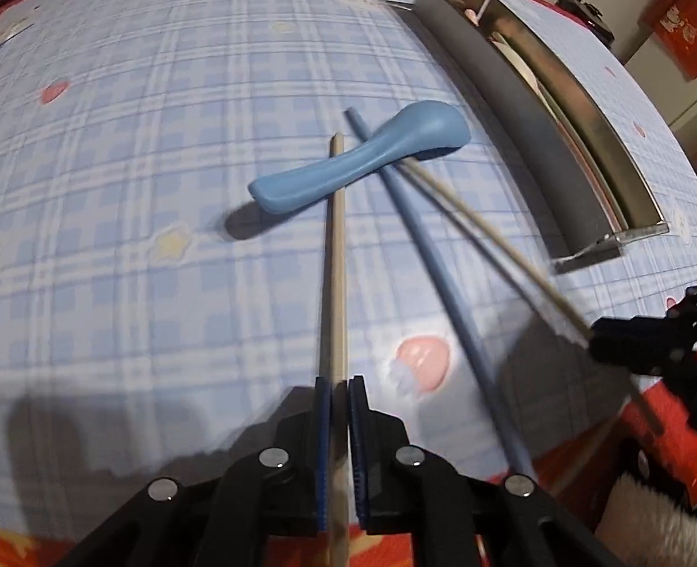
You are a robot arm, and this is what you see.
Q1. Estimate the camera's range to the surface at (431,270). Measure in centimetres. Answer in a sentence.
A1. The range from the camera to the surface at (431,270) is 16.0 centimetres.

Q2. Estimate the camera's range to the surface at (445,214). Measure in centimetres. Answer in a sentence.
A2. The range from the camera to the surface at (445,214) is 17.4 centimetres.

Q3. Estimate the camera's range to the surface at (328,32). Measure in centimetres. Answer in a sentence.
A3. The range from the camera to the surface at (328,32) is 21.8 centimetres.

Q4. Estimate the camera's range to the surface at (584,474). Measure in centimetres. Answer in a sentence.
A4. The range from the camera to the surface at (584,474) is 14.2 centimetres.

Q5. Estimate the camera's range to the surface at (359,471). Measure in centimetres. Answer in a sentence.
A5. The range from the camera to the surface at (359,471) is 7.6 centimetres.

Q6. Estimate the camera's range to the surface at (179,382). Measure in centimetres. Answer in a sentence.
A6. The range from the camera to the surface at (179,382) is 12.0 centimetres.

